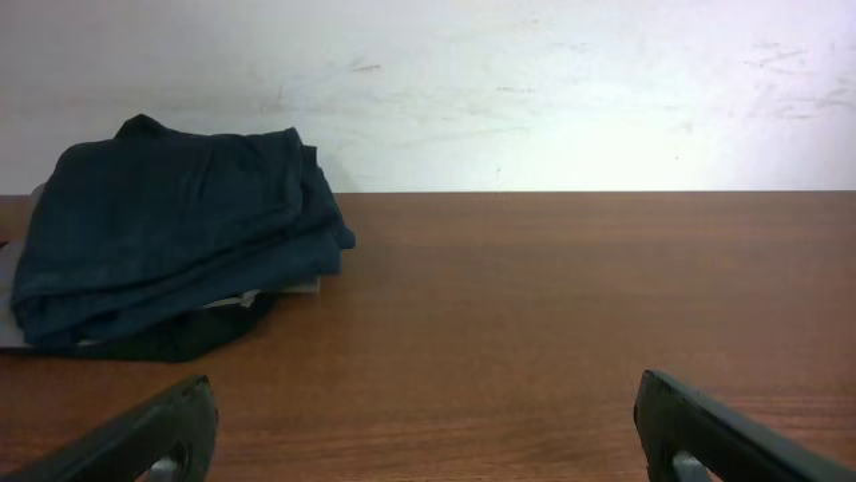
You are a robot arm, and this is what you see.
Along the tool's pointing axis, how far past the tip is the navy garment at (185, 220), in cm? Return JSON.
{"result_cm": 29.0}
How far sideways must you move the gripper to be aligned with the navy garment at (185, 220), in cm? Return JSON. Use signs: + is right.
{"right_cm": -22.3}
